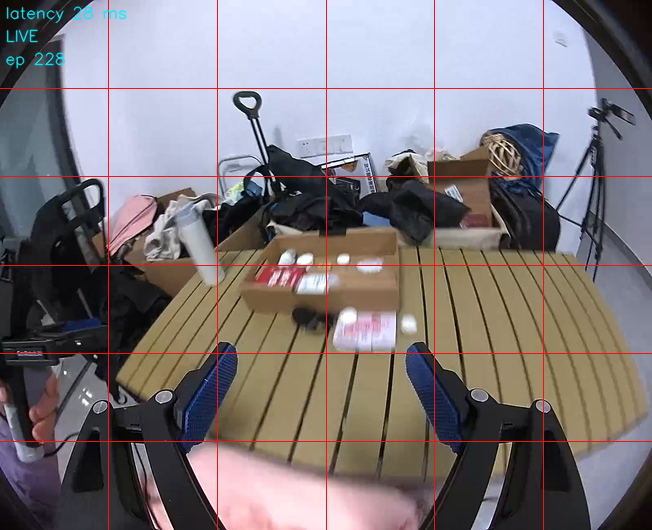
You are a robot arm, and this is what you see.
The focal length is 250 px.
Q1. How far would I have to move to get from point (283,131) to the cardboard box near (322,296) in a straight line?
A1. 912 millimeters

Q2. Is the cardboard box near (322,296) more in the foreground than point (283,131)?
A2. yes

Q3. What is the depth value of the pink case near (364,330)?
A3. 411 millimeters

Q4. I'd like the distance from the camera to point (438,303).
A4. 448 millimeters

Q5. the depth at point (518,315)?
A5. 370 millimeters

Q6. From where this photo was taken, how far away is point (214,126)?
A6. 1036 millimeters

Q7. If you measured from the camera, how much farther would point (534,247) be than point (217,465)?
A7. 285 millimeters

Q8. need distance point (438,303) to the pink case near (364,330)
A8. 163 millimeters

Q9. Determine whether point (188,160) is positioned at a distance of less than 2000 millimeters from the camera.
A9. yes

